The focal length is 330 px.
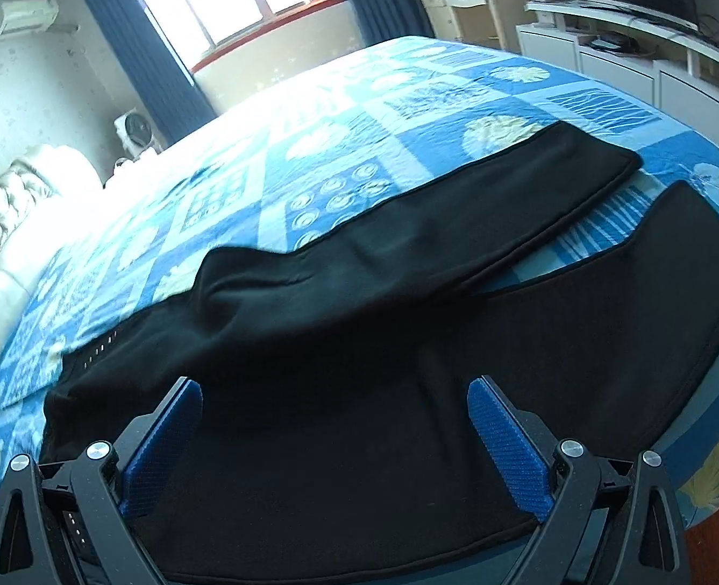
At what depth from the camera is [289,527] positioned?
0.171 metres

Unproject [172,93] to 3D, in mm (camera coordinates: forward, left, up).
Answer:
(2202, 1644, 1787)

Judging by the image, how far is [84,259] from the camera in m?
0.780

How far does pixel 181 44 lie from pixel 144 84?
52.5 cm

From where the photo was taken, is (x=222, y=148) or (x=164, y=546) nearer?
(x=164, y=546)

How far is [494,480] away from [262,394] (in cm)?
18.2

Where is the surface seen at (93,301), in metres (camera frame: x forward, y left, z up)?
(0.533, 0.562, -0.021)

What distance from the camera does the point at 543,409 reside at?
0.566 ft

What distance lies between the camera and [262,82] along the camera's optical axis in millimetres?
2522

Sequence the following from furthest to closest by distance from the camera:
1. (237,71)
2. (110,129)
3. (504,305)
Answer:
1. (237,71)
2. (110,129)
3. (504,305)

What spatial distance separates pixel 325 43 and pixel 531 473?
331.4 cm

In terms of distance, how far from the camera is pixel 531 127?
373mm

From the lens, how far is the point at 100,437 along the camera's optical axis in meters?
0.262

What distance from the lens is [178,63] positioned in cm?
202.5

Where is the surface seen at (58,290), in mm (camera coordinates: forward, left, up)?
(731, 964, 3)

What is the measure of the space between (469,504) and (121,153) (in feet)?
10.038

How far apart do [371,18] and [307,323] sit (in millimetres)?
3069

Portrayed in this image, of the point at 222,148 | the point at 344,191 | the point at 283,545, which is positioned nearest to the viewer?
the point at 283,545

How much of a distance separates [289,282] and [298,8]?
3143 millimetres

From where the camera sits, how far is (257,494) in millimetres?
194

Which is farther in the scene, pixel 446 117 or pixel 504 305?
pixel 446 117

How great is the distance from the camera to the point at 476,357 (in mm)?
211
